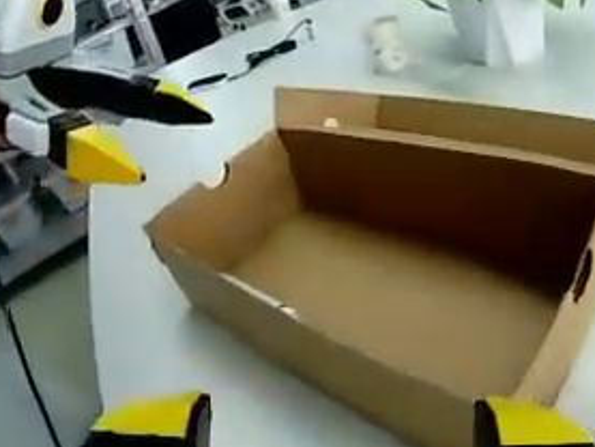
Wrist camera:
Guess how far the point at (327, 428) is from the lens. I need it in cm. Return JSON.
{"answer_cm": 25}

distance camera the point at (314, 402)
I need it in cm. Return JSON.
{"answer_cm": 27}

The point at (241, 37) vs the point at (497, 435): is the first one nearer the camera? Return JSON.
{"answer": false}

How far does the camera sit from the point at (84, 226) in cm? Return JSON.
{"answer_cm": 216}

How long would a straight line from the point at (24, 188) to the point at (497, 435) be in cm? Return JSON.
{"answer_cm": 267}

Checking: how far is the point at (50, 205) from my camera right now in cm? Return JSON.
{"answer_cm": 234}

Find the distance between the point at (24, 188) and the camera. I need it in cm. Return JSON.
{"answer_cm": 222}

